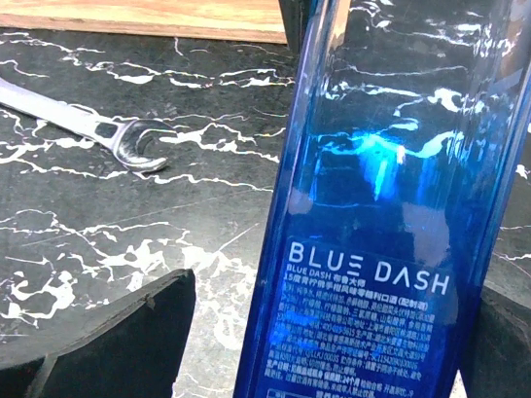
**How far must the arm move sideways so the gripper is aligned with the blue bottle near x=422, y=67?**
2.5 cm right

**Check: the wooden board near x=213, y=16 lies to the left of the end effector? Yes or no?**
yes

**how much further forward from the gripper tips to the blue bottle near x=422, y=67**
1.1 cm

